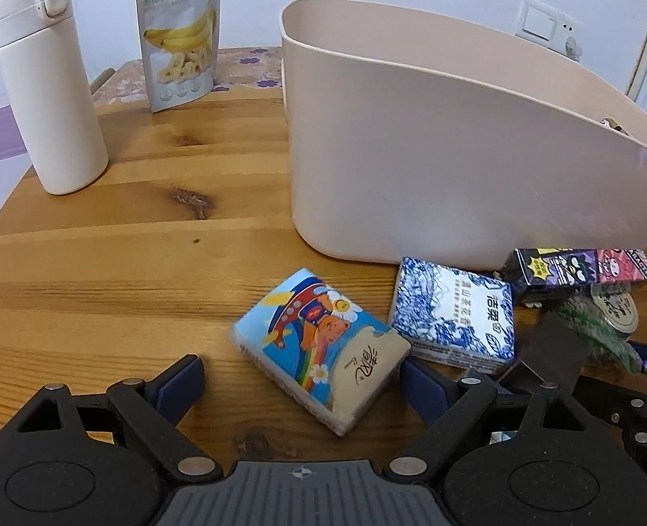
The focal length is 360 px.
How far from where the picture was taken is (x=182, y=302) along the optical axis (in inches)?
7.04

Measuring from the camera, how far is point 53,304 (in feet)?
0.547

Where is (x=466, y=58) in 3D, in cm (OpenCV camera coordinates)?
(13.4, -18.8, 27.3)

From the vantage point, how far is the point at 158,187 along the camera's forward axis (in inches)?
9.46

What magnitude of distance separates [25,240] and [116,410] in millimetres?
213

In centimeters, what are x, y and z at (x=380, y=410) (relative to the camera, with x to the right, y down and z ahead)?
(2.6, 6.5, 15.0)

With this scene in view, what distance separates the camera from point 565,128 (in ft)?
0.383

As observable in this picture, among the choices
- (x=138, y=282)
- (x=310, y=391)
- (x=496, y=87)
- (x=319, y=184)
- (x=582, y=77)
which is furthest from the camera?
(x=582, y=77)

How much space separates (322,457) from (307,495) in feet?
0.303

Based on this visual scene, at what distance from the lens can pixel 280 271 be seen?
7.79 inches

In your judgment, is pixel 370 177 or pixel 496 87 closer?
pixel 496 87

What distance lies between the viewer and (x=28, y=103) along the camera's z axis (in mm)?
166

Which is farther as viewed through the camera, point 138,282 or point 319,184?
point 138,282

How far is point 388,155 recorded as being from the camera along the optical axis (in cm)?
14.0

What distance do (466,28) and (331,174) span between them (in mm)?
235

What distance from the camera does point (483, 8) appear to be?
46.4cm

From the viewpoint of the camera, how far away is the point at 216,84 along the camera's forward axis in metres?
0.378

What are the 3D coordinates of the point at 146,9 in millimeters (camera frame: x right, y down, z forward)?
(-157, -235, 239)

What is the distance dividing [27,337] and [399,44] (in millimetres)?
350

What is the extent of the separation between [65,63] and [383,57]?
25.3 cm

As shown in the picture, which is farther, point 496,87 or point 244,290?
point 244,290

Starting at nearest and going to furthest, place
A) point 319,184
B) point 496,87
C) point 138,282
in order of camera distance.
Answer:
point 496,87 < point 319,184 < point 138,282

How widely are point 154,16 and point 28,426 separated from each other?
0.343 m
